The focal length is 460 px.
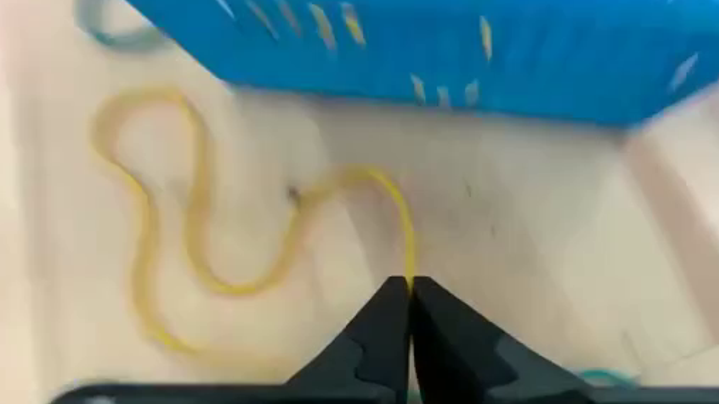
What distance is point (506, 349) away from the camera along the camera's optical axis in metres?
0.068

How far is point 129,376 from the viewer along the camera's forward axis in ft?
0.403

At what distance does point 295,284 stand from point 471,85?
0.071 m

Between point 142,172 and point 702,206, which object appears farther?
point 142,172

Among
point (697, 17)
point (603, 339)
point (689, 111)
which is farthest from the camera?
point (689, 111)

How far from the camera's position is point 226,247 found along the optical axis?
134 millimetres

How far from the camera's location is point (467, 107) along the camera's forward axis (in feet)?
0.448

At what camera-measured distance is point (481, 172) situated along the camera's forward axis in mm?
134

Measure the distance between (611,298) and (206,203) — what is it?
117 mm

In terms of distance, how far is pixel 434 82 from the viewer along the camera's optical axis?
4.76 inches

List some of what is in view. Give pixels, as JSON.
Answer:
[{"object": "yellow rubber band", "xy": [196, 228]}]

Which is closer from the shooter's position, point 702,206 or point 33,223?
point 702,206

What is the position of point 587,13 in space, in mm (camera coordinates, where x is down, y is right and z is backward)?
(-33, 41, -81)

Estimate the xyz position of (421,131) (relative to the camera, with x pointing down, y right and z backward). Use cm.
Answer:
(-2.2, 1.9, -14.1)

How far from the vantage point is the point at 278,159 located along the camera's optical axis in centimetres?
14.3

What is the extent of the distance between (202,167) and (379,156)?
2.18 inches

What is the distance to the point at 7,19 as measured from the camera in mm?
179

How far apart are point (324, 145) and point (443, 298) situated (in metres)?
0.069
